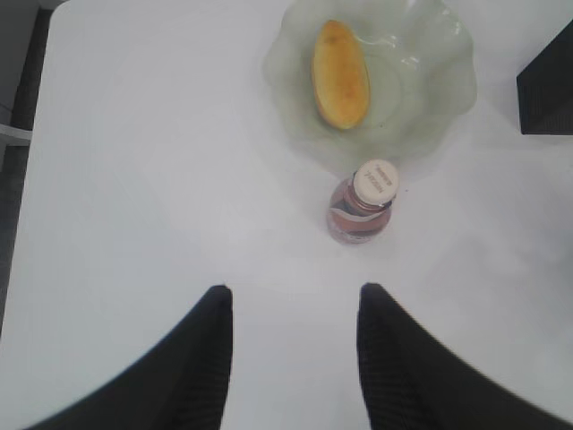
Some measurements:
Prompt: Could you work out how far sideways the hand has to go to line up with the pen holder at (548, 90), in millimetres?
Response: I'd say 256 millimeters to the right.

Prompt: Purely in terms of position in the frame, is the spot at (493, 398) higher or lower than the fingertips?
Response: In the frame, the spot at (493, 398) appears lower than the fingertips.

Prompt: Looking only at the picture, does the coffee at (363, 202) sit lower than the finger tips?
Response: No.

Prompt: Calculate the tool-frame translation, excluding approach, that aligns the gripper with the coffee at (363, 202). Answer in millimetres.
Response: Move the gripper 53 millimeters to the right and 46 millimeters down.

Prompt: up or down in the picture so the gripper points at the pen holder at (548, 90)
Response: Looks like up.

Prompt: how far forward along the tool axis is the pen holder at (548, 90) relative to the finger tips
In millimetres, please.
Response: Close to 355 millimeters.

